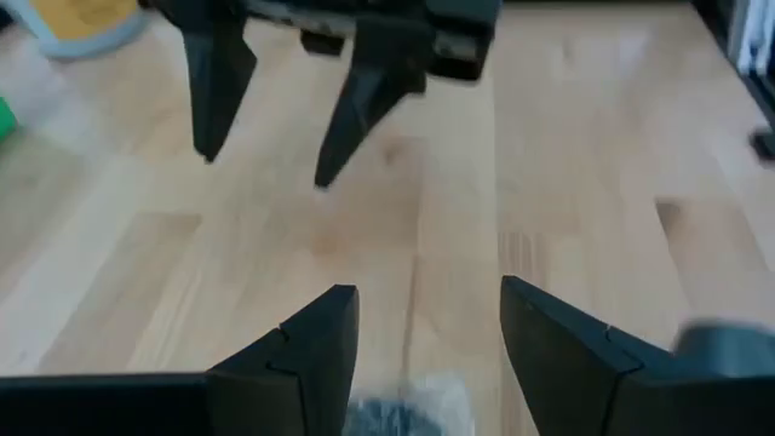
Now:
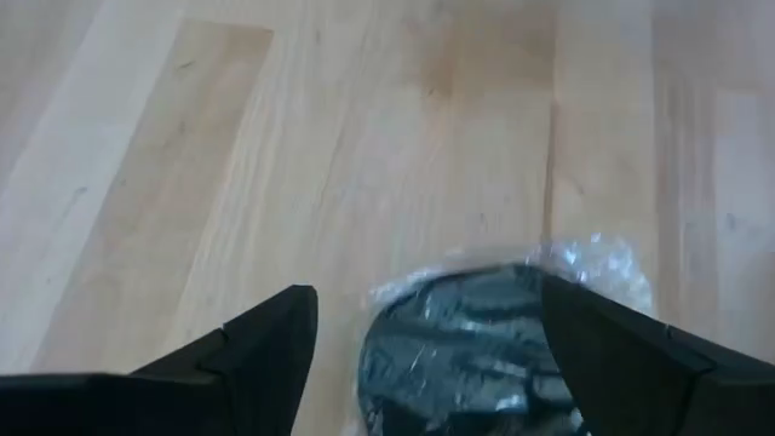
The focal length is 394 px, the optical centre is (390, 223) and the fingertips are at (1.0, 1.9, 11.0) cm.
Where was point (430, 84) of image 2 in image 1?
[318, 248]
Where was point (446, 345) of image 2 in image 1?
out of view
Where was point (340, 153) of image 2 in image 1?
[239, 310]
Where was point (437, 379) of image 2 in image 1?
out of view
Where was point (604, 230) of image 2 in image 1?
[453, 366]
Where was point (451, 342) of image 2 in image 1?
out of view
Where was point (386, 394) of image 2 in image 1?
out of view
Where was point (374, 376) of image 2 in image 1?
out of view
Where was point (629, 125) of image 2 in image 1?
[477, 269]
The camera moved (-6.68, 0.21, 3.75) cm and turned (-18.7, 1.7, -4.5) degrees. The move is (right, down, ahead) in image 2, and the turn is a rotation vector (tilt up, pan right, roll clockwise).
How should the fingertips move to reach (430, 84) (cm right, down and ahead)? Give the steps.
Match in image 1: (318, 248)
Lens distortion: small
With the camera's turn undone = (318, 248) rotated by (18.7, -1.7, 4.5) degrees = (306, 110)
Parallax in x = 306 - 430 = -124 px
Pixels from centre = 306 - 390 = -84 px
Depth = (focal length · move right - pixels from centre · move ahead) / parallax = (394 · (-6.68) - (-84) · 3.75) / (-124) = (-2631.92 - (-315)) / (-124) = -2316.92 / (-124) = 18.7 cm
Right of the camera = (x - centre x) · depth / focal length = (430 - 390) · 18.7 / 394 = 1.9 cm
Down from the camera = (y - centre y) · depth / focal length = (84 - 223) · 18.7 / 394 = -6.6 cm
Offset = (right, down, depth) - fingertips = (1.9, -6.6, 18.7) - (1.0, 1.9, 11.0) = (0.9, -8.5, 7.7) cm
Between the fingers? no
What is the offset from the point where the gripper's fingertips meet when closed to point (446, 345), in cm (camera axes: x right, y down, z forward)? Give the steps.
Match in image 1: out of view, so can't triangulate
Estimated depth ≈ 14.0 cm
Right of the camera = (x - centre x) · depth / focal length = (446 - 390) · 14.0 / 394 = 2.0 cm
Down from the camera = (y - centre y) · depth / focal length = (345 - 223) · 14.0 / 394 = 4.3 cm
Offset = (right, down, depth) - fingertips = (2.0, 4.3, 14.0) - (1.0, 1.9, 11.0) = (1.0, 2.4, 3.0) cm
Between the fingers? no
